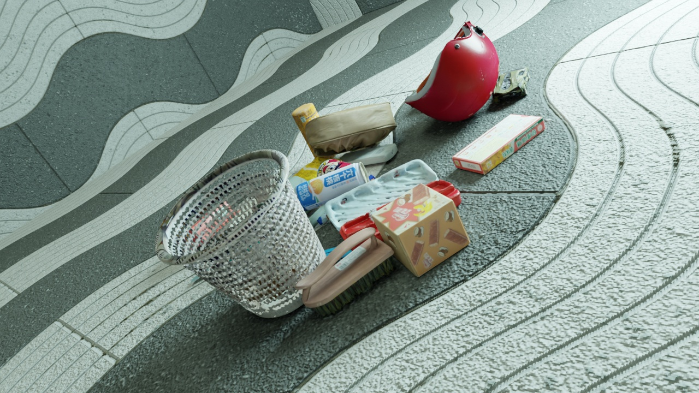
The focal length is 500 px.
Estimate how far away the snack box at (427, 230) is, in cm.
72.6
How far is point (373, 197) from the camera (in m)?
0.91
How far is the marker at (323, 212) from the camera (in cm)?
98.1
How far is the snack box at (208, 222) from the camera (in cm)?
112.1
